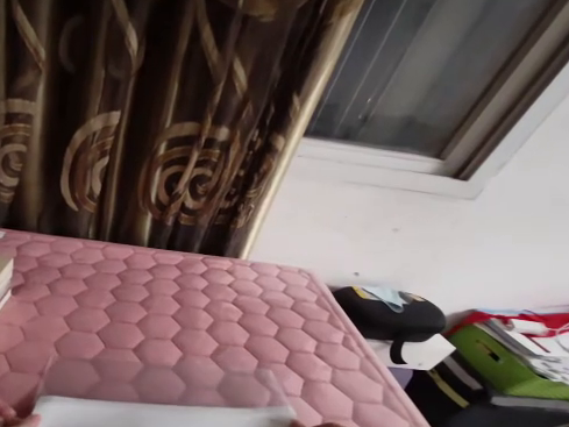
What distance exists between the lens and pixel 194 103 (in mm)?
708

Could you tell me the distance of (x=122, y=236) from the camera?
0.798 meters

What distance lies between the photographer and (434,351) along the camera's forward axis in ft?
3.862

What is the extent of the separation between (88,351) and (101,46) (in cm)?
63.7

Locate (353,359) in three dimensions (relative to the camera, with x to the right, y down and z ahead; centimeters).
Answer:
(10.4, 30.2, 59.9)

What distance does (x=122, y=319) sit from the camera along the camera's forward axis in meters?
0.506

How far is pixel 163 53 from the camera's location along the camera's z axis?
0.637m

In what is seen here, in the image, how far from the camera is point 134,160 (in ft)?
2.333

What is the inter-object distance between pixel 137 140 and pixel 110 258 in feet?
1.032

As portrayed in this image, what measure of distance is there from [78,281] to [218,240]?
0.347 meters

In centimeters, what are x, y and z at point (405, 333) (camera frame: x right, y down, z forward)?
(30.6, 43.2, 108.9)

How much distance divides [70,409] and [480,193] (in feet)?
3.765

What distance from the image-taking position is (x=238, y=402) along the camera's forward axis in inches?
16.67

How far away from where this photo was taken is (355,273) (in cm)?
121.8

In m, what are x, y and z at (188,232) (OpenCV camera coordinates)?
(-0.203, 0.050, 0.783)

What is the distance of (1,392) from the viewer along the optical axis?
30.4 centimetres
